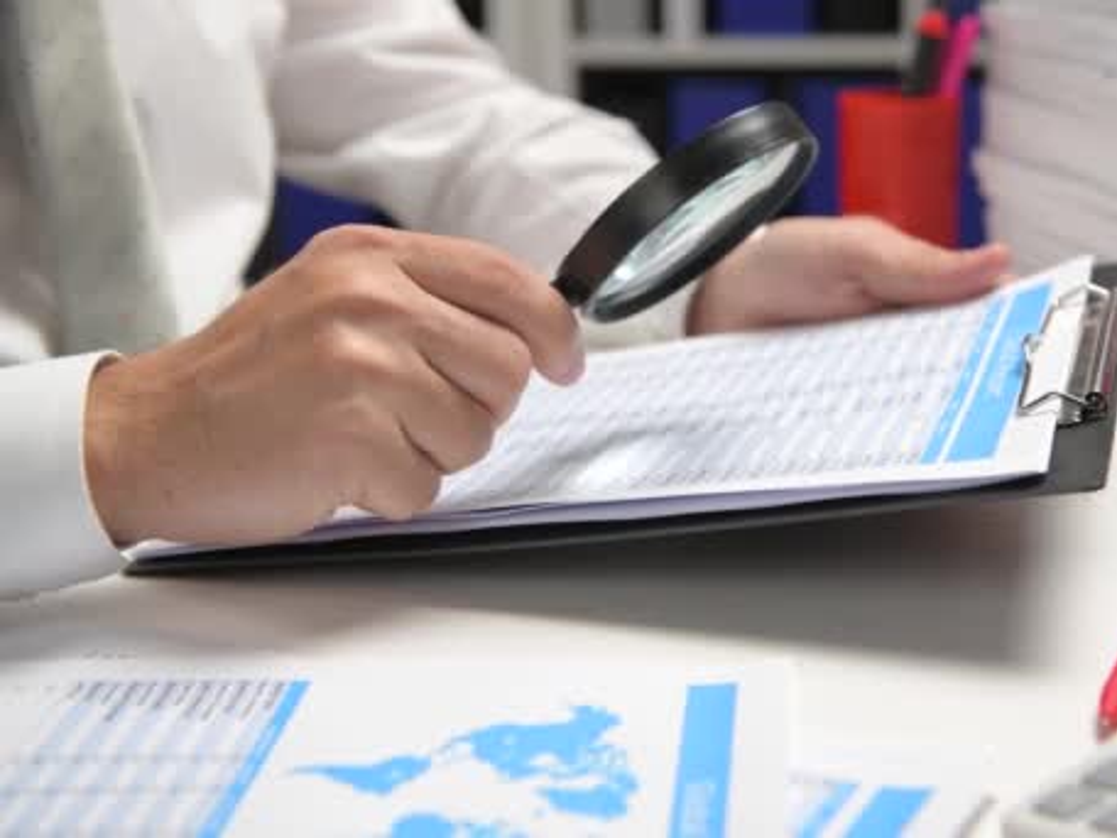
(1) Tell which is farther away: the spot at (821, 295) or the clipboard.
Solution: The spot at (821, 295).
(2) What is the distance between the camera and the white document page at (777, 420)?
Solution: Around 734 millimeters.
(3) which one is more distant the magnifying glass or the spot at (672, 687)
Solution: The magnifying glass is further away.
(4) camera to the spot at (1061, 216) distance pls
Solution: I'd say 1021 millimeters.
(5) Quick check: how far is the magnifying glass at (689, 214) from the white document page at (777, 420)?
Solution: About 68 millimeters apart.
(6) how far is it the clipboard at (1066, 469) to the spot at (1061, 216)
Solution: 390 millimeters
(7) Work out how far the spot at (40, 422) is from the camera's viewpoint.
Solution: Its depth is about 672 millimeters.
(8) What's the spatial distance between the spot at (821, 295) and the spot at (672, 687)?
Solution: About 299 millimeters apart.
